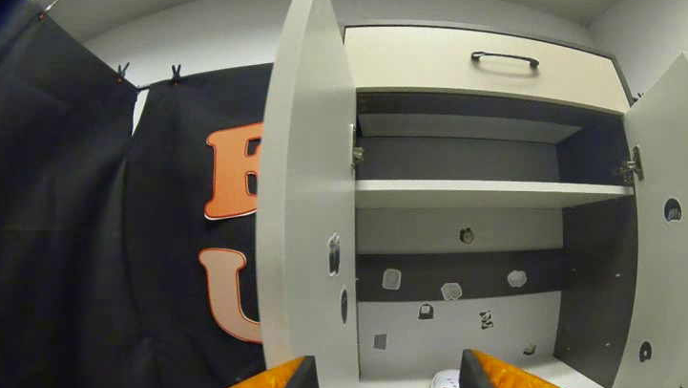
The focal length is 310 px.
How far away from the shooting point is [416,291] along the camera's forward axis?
25.36 inches

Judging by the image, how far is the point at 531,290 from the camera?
60.6 cm

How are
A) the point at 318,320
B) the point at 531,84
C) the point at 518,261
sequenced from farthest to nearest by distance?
the point at 518,261 > the point at 531,84 > the point at 318,320

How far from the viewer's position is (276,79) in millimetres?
155

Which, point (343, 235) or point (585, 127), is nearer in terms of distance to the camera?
point (343, 235)

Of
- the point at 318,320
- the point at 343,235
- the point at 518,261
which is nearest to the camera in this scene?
the point at 318,320

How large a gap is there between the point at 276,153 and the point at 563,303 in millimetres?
775

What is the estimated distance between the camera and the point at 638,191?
33.6 cm

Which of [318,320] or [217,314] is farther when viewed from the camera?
[217,314]

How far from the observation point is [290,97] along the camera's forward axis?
15.2 cm

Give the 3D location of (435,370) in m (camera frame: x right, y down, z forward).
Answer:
(0.209, 0.481, 0.596)

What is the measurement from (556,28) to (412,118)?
1945 mm

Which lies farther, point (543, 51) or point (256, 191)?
point (256, 191)

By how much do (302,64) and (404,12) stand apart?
1.756 metres

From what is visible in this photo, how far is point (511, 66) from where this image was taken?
1.376ft

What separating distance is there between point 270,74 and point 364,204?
65.6 cm

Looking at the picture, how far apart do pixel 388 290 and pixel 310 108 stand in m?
0.571

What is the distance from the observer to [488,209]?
65.1 cm

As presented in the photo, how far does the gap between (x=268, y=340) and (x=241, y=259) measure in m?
0.655

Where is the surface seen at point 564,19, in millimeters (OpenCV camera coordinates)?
(1523, -1534, 1443)

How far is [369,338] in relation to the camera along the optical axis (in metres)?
0.637

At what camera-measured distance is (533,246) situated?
0.623 metres

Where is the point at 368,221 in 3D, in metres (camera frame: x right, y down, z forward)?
(0.055, 0.069, 0.680)
